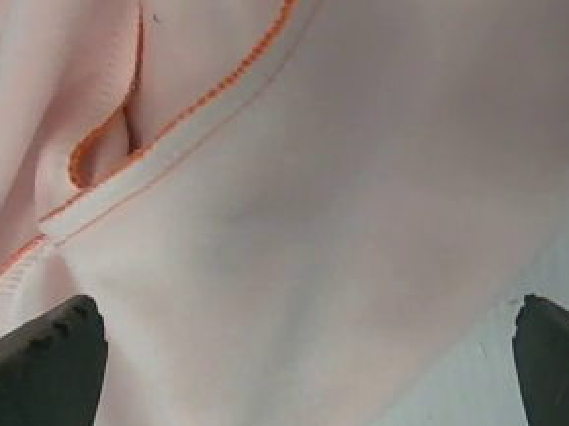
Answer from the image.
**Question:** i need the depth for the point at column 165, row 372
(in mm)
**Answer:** Approximately 197 mm

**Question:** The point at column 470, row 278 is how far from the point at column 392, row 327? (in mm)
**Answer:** Approximately 23 mm

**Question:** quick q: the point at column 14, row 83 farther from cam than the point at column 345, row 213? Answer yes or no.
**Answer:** Yes

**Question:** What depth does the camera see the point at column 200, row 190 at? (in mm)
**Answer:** Approximately 174 mm

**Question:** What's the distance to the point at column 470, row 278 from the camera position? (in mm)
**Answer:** Approximately 188 mm

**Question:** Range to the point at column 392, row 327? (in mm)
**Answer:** Approximately 193 mm

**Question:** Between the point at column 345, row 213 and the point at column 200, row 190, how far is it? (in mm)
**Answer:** Approximately 34 mm

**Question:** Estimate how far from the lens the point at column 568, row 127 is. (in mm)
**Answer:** Approximately 174 mm

